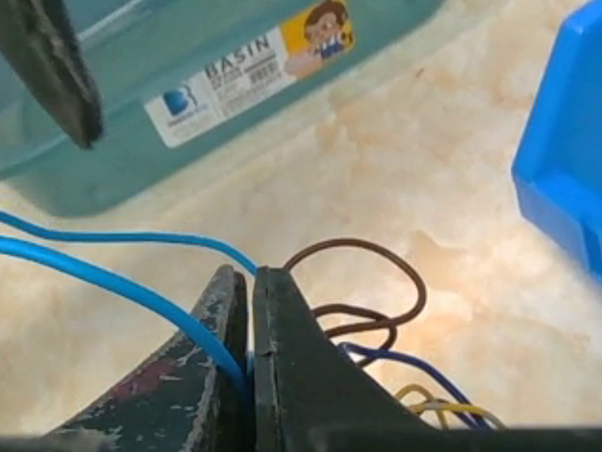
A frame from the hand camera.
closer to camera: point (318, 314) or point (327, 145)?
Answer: Point (318, 314)
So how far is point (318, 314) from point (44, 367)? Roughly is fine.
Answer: 15 cm
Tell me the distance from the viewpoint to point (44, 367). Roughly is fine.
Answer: 44 cm
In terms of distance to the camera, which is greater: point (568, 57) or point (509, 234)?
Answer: Point (509, 234)
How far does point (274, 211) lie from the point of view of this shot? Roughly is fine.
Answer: 45 cm
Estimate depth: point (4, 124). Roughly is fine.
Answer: 56 cm
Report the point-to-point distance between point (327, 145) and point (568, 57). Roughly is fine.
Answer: 18 cm
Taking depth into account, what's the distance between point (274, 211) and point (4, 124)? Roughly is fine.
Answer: 23 cm
